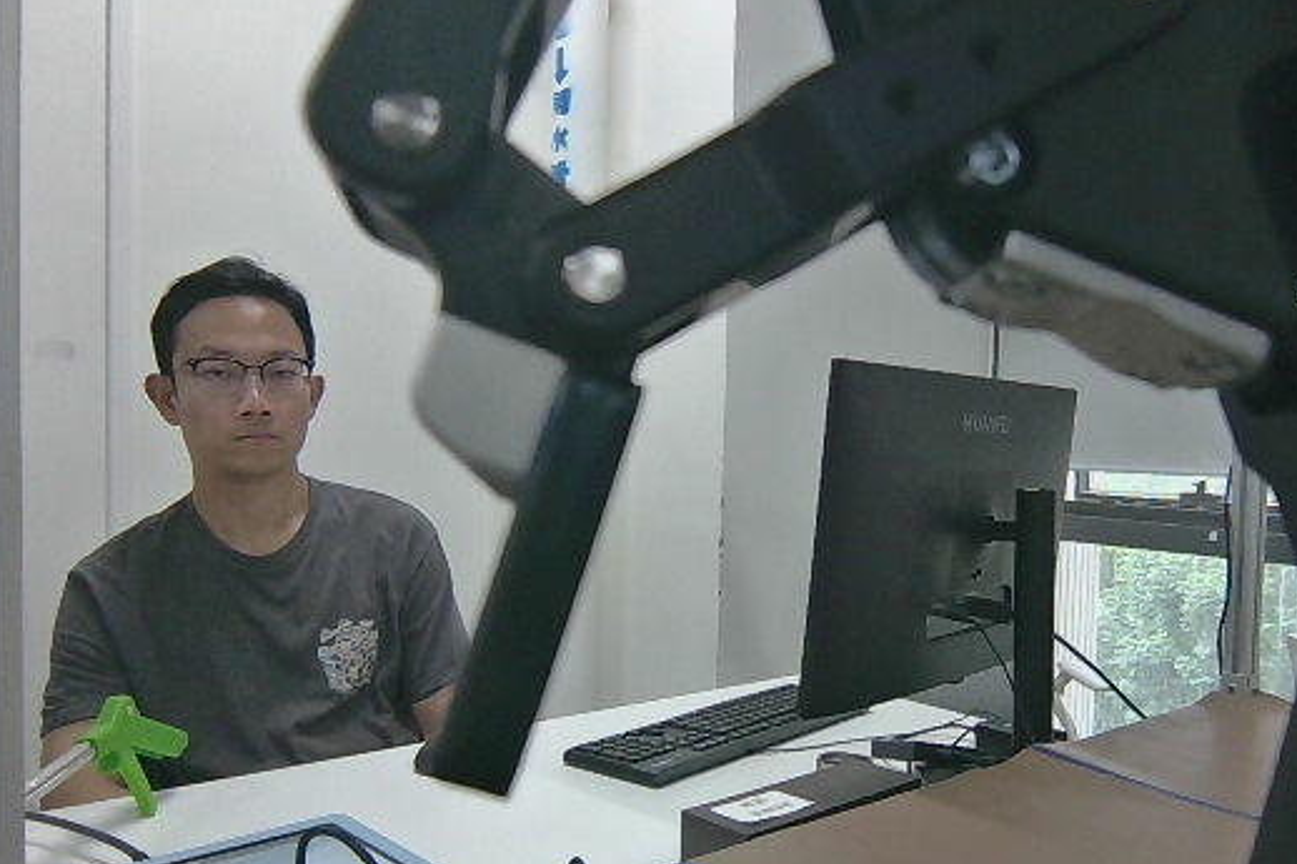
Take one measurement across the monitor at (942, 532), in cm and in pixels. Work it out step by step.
Real size ≈ 31.6 cm
Edges: (926, 690), (958, 376)
Size in the image = √((958 - 926)² + (690 - 376)²) = 316 px
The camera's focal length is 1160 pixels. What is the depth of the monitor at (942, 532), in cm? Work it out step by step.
Depth = focal length · real size / size in the image = 1160 · 31.6 / 316 = 116.0 cm
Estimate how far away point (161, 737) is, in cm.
114.1
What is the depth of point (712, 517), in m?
2.381
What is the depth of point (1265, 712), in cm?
121.6
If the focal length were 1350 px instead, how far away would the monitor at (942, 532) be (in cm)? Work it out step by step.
Depth = focal length · real size / size in the image = 1350 · 31.6 / 316 = 135.0 cm
